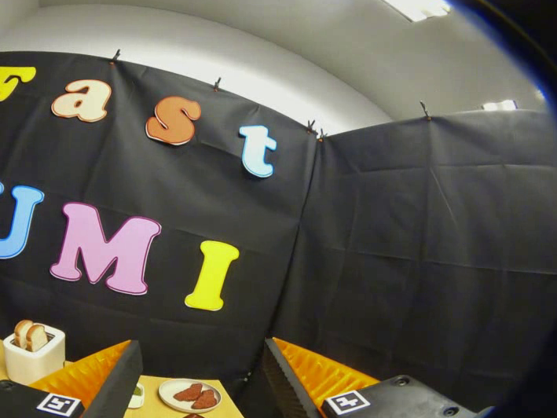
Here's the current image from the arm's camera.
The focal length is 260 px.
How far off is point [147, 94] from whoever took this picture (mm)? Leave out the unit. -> 851
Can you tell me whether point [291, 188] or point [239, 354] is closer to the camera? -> point [239, 354]
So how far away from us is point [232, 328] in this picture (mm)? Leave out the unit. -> 917
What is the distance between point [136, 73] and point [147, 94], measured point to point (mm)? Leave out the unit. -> 155
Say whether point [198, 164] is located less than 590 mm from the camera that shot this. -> no
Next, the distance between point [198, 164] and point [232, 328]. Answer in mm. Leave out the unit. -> 771
